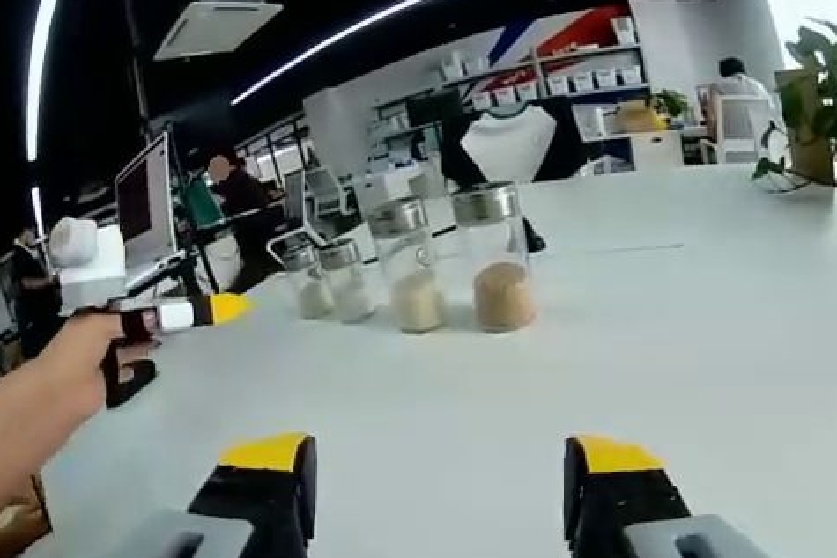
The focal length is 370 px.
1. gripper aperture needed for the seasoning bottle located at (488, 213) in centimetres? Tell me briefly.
The real width of the seasoning bottle located at (488, 213) is roughly 5.0 cm.
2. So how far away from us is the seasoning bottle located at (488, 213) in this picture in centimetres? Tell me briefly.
The z-distance from the camera to the seasoning bottle located at (488, 213) is 29.2 cm.
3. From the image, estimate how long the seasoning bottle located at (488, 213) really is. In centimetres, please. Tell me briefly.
The overall length of the seasoning bottle located at (488, 213) works out to 12.8 cm.
